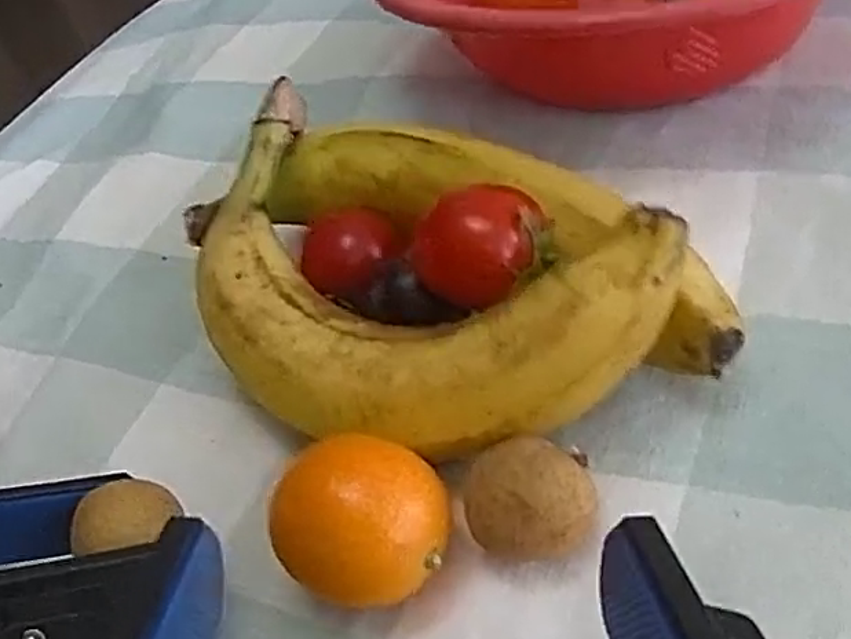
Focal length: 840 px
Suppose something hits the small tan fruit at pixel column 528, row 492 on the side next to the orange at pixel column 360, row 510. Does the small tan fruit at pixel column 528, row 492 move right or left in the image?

Right

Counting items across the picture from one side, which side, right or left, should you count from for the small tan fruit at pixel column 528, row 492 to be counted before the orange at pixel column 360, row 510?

Right

